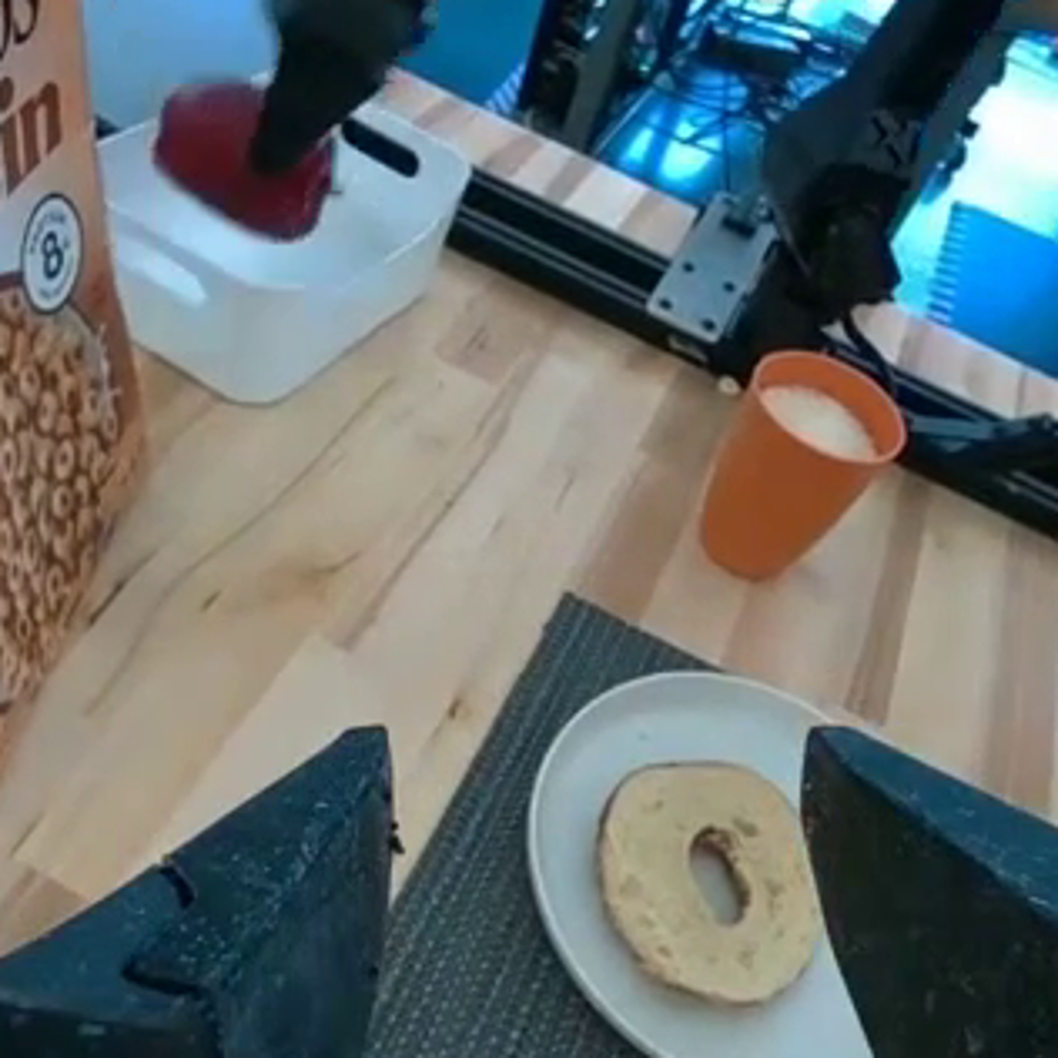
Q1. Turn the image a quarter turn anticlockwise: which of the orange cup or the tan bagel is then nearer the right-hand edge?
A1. the tan bagel

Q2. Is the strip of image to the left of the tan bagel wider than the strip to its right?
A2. yes

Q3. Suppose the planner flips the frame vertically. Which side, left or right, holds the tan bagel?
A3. right

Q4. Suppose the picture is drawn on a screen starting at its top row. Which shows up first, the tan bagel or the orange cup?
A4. the orange cup

